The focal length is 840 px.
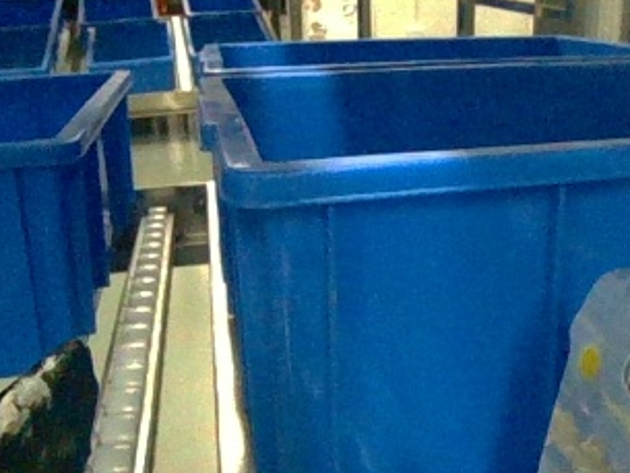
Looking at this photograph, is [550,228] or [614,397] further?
[550,228]

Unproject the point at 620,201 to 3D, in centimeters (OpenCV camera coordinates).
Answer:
(13.3, -1.6, 35.5)

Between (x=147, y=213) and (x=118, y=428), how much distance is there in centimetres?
53.8

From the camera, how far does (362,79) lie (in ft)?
2.178

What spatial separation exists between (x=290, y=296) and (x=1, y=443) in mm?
262

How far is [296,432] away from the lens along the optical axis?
37.0cm

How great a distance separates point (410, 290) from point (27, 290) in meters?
0.334

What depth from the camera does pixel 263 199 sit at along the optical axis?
1.050ft

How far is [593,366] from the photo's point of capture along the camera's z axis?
11.20 inches

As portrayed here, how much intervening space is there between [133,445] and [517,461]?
0.821ft

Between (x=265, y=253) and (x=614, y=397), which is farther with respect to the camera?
(x=265, y=253)

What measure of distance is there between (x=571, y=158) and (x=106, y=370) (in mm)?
409

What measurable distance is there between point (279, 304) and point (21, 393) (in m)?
0.258

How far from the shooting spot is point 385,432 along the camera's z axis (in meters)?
0.376

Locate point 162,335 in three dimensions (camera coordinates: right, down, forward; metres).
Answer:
(-0.125, 0.080, 0.704)

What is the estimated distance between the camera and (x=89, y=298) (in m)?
0.630

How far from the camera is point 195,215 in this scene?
3.581 feet

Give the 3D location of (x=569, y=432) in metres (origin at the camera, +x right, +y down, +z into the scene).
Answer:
(0.093, 0.071, 0.303)

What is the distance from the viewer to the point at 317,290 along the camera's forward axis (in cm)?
34.5

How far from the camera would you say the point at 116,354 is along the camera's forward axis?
25.55 inches
